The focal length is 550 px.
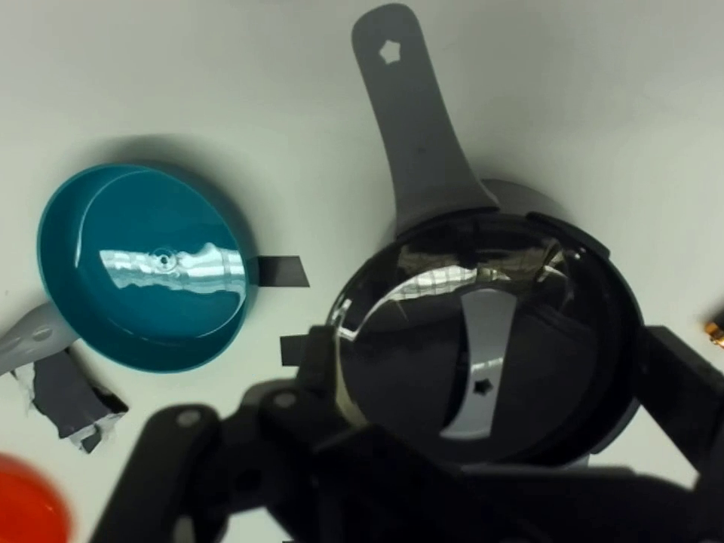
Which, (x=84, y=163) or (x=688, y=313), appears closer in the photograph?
(x=688, y=313)

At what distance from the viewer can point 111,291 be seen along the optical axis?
1.045ft

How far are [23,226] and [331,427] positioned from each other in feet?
0.931

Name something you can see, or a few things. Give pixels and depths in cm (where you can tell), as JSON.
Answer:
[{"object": "grey strap handle", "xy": [489, 361]}, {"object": "blue pot", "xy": [154, 301], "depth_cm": 31.7}, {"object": "dark round lid", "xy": [394, 385]}]

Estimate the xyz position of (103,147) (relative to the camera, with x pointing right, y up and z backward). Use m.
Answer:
(-0.133, 0.064, -0.289)

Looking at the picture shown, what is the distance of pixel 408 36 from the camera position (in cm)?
24.7

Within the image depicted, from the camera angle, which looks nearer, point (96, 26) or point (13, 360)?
point (96, 26)

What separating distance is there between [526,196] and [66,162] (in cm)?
23.6

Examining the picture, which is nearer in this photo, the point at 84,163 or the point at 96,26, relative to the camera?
the point at 96,26

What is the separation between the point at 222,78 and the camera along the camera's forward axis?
0.874ft

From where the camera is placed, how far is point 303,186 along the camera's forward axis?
0.279 m

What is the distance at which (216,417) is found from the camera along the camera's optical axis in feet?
0.363

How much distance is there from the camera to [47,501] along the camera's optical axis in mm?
383

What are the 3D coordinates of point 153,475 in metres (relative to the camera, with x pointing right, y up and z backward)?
(-0.035, -0.034, -0.094)

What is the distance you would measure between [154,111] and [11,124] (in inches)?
3.17

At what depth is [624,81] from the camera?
0.782 ft

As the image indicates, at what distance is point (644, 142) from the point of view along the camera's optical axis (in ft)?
0.807

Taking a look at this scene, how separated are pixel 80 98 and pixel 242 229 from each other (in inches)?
4.07
